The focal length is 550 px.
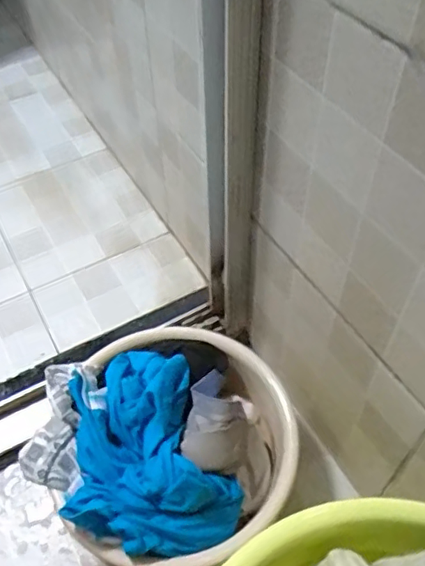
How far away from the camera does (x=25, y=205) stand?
3.483 ft

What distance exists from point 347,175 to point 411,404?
240 mm

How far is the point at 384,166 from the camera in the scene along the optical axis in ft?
1.493

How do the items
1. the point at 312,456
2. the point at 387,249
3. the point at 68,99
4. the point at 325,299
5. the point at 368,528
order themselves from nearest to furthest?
1. the point at 368,528
2. the point at 387,249
3. the point at 325,299
4. the point at 312,456
5. the point at 68,99

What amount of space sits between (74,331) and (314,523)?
635 mm

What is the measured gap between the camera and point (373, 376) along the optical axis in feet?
1.964

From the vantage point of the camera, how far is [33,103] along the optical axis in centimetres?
135.3

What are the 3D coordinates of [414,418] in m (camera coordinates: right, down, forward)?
(0.205, 0.137, 0.567)

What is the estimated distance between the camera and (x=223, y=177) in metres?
0.691

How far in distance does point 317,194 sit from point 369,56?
0.167 meters

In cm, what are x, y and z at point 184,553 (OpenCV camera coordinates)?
(-3.2, 30.7, 62.4)

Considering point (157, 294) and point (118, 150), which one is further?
point (118, 150)

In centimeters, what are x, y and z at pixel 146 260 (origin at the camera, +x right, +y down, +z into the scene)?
(-12.3, -4.3, 102.8)

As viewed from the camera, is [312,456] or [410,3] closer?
[410,3]

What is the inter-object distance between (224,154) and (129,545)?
1.493ft

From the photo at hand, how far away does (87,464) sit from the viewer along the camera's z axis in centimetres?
68.4

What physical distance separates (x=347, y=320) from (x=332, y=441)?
27.7 centimetres

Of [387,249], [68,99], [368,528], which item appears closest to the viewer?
[368,528]

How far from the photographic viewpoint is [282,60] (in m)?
0.512

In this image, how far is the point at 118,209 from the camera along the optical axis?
107.1cm

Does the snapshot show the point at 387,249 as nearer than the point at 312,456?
Yes

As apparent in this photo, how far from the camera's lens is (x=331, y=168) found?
0.522 m

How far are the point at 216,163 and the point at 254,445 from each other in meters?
0.368
